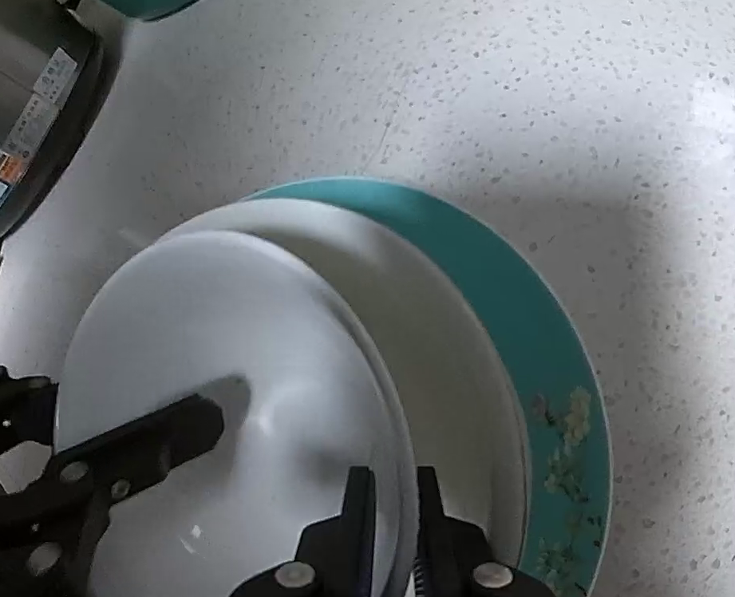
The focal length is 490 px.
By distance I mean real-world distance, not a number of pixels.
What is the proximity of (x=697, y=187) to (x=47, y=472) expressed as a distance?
0.24m

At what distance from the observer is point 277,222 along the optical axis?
0.450ft

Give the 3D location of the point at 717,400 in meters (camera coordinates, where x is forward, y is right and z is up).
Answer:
(0.141, 0.126, -0.033)

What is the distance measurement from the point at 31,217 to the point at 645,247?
0.46 metres

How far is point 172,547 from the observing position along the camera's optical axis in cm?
13.8

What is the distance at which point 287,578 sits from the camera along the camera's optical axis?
0.238 feet

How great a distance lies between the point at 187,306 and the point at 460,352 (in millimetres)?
80

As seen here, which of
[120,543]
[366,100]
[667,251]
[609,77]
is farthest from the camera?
[366,100]

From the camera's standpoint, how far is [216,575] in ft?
0.46

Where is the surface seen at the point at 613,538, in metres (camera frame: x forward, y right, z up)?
(0.141, 0.087, -0.082)

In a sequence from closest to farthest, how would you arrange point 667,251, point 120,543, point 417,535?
point 417,535
point 120,543
point 667,251

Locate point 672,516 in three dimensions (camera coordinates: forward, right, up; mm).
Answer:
(135, 108, -74)

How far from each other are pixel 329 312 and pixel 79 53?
1.270 feet

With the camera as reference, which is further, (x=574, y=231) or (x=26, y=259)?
(x=26, y=259)

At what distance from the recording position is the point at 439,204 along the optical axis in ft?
0.49

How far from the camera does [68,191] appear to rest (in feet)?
1.12

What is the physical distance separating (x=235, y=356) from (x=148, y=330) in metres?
0.03

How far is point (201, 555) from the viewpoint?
141 millimetres

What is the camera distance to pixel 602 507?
113 millimetres

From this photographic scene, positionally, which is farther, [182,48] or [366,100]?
[182,48]

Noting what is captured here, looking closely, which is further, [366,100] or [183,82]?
[183,82]

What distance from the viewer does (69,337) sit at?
0.29m

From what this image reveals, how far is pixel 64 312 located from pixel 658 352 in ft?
1.15
